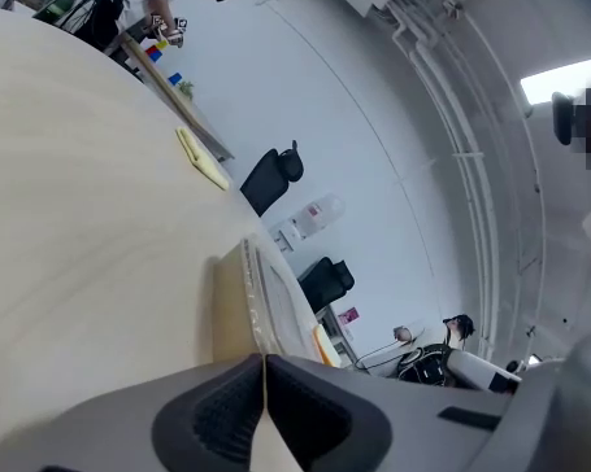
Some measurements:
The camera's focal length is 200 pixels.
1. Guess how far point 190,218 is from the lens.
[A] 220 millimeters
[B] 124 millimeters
[A]
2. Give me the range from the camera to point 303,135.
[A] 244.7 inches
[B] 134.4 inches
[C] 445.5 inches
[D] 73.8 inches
[D]
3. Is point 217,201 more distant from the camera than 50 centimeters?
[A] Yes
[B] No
[B]
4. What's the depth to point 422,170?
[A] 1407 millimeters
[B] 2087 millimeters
[B]
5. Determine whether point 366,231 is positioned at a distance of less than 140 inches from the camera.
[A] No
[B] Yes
[B]
